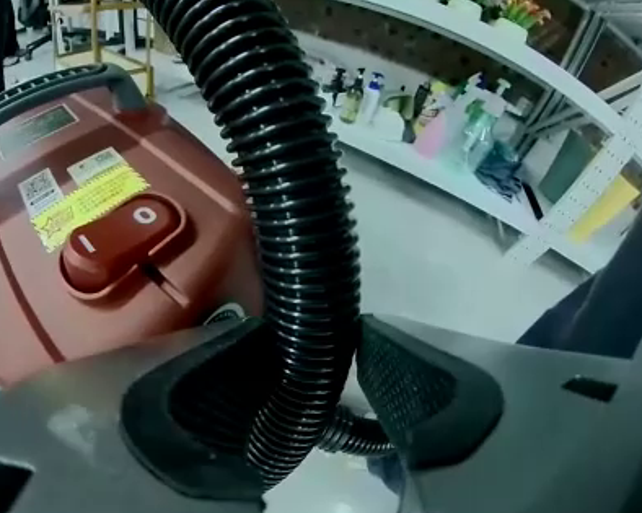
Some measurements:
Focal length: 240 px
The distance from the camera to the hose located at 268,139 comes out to 6.2 cm.
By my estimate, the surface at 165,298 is 9.8 cm from the camera.
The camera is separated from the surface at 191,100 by 91.3 cm.
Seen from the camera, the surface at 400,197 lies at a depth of 88.4 cm.
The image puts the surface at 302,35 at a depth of 100.8 cm.
